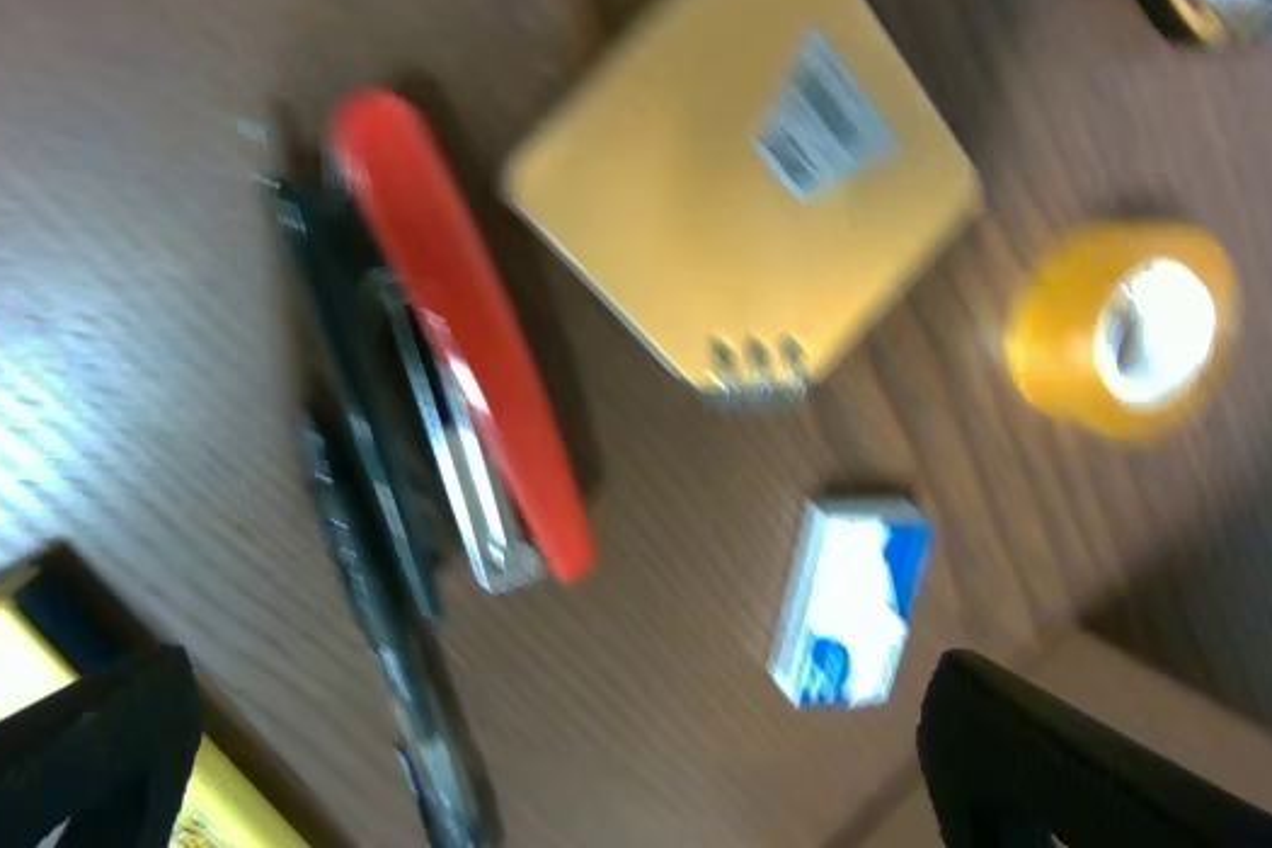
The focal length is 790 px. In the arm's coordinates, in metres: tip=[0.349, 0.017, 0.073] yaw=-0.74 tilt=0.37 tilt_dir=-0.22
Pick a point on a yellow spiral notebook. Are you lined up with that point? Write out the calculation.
Yellow spiral notebook: at (745, 180)
Going straight down, the gripper lands at: (440, 493)
Gap right in the picture ≈ 0.065 m
Gap up in the picture ≈ 0.061 m
Picture right, in the arm's axes = (cos(yaw), sin(yaw)) = (cos(-0.74), sin(-0.74)) = (0.738, -0.674)
Picture up, in the arm's axes = (-sin(yaw), cos(yaw)) = (0.674, 0.738)
Move = gap right * picture right + gap up * picture up = 0.065 * (0.738, -0.674) + 0.061 * (0.674, 0.738) = (0.089, 0.001) m
Target = tip + move = (0.349, 0.017) + (0.089, 0.001) = (0.438, 0.018) m
Distance to move = sqrt(0.089^2 + 0.001^2) = 0.089 m
Lined up (within 0.02 m)? 0.089 >= 0.02, so no
